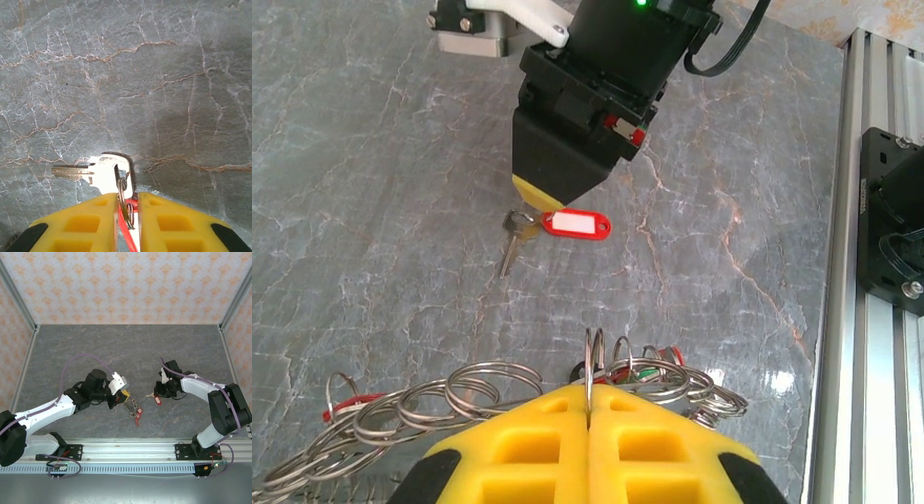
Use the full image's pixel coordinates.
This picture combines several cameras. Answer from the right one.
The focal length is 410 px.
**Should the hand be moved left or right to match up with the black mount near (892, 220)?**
Right

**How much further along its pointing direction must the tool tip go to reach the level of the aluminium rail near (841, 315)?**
About 18.1 cm

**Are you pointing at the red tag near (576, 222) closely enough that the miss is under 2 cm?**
No

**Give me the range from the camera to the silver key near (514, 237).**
About 27.5 cm

